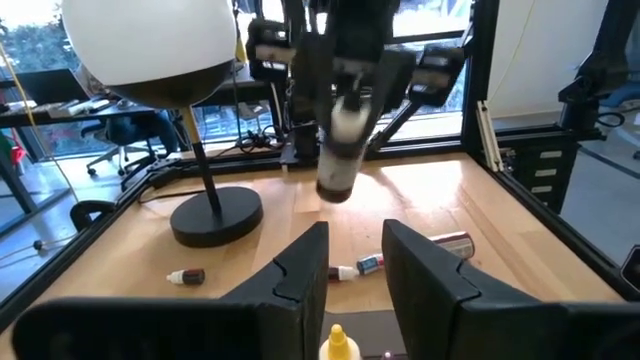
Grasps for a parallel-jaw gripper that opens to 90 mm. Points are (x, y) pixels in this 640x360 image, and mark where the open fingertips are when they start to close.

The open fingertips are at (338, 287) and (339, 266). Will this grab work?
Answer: Yes

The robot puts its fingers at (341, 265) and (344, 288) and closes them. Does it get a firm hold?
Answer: Yes

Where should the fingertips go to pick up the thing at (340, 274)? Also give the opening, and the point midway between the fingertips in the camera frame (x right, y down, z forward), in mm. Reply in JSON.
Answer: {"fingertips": [[344, 264], [344, 288]], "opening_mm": 45, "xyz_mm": [29, 121, 423]}

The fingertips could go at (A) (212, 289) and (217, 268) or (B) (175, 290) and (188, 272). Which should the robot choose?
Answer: B

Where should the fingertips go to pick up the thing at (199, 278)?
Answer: [[183, 296], [200, 267]]

